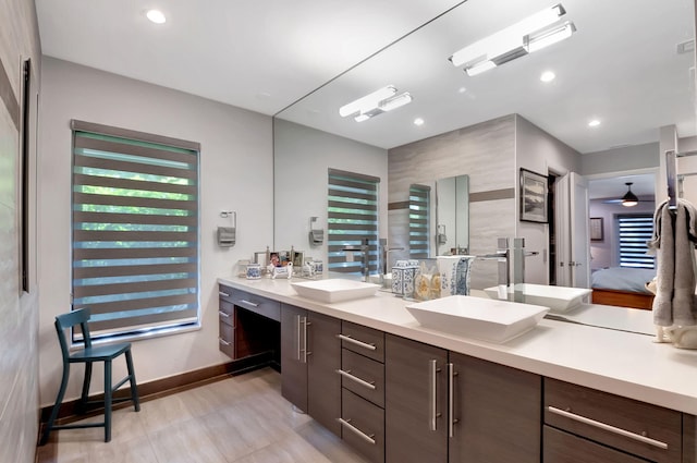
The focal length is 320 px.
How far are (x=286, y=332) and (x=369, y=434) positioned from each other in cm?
78

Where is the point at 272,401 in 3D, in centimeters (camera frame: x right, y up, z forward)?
(-58, -130, 248)

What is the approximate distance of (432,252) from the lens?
2008 millimetres

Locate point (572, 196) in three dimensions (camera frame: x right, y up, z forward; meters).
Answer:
(1.02, 0.16, 1.48)

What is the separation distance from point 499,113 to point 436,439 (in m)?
1.56

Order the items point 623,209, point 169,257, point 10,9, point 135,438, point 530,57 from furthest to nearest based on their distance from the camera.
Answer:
1. point 169,257
2. point 135,438
3. point 530,57
4. point 623,209
5. point 10,9

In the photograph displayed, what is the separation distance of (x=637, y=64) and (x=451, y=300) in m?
1.23

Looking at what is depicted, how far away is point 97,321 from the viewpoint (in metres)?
2.39

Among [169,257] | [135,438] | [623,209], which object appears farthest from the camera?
[169,257]

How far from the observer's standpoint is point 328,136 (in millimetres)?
2848

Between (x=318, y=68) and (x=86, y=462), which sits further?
(x=318, y=68)

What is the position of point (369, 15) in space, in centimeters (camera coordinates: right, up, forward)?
(12, 123, 185)

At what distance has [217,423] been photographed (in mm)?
2191

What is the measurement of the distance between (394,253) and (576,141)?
1.21 metres

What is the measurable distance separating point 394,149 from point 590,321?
147 centimetres

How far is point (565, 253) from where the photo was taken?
4.96 feet

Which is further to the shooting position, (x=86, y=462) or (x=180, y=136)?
(x=180, y=136)

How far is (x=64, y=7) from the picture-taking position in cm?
177

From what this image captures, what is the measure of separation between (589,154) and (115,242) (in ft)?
9.94

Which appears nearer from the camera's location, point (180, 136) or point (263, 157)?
point (180, 136)

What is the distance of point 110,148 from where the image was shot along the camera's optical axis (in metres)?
2.44

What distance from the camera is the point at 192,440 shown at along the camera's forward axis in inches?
78.9

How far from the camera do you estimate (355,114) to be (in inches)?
102
